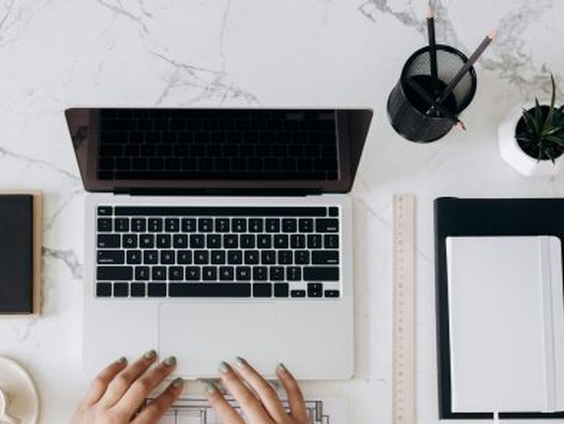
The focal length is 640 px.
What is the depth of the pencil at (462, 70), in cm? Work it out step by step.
Opposite edges: (492, 33), (436, 105)
Real size parallel to the image plane ~ 11.8 cm
Size in the image = sqrt((492 - 436)**2 + (105 - 33)**2) = 91 px
Depth = focal length * real size / size in the image = 640 * 11.8 / 91 = 83.0 cm
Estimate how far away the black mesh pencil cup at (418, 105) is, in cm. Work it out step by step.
Opposite edges: (454, 47), (407, 140)
Real size parallel to the image plane ~ 14.6 cm
Size in the image = sqrt((454 - 407)**2 + (140 - 47)**2) = 104 px
Depth = focal length * real size / size in the image = 640 * 14.6 / 104 = 89.8 cm
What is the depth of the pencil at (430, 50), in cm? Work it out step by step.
Opposite edges: (429, 0), (434, 90)
Real size parallel to the image plane ~ 12.3 cm
Size in the image = sqrt((434 - 429)**2 + (90 - 0)**2) = 90 px
Depth = focal length * real size / size in the image = 640 * 12.3 / 90 = 87.5 cm
